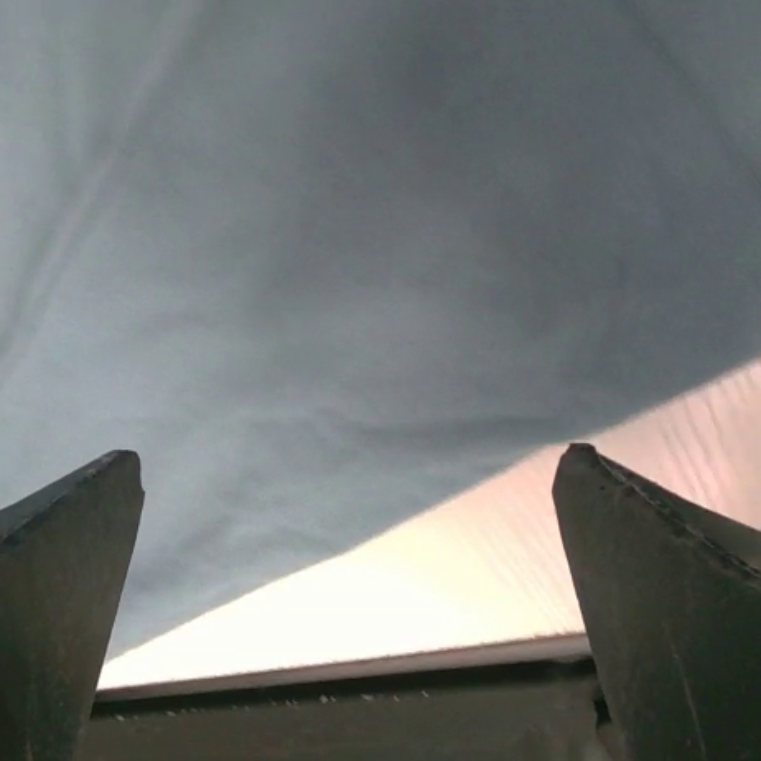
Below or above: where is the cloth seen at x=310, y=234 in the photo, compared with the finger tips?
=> above
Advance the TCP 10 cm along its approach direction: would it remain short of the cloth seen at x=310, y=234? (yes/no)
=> no
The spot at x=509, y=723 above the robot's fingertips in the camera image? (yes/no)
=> no
